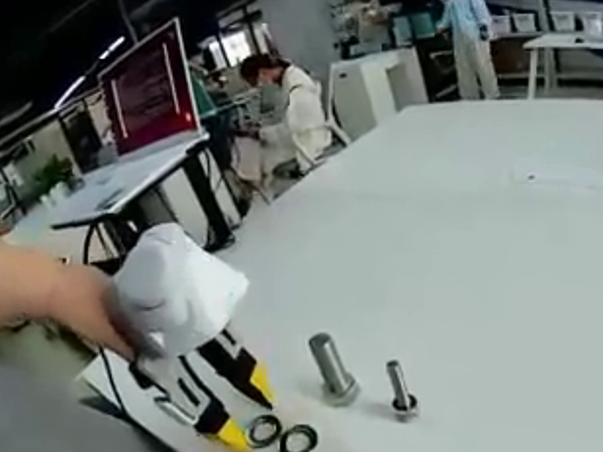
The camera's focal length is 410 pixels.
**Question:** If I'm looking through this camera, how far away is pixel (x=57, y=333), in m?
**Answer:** 2.576

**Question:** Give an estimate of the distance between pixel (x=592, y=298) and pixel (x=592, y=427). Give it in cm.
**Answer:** 15.4

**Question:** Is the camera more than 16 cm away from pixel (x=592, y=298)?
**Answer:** Yes.

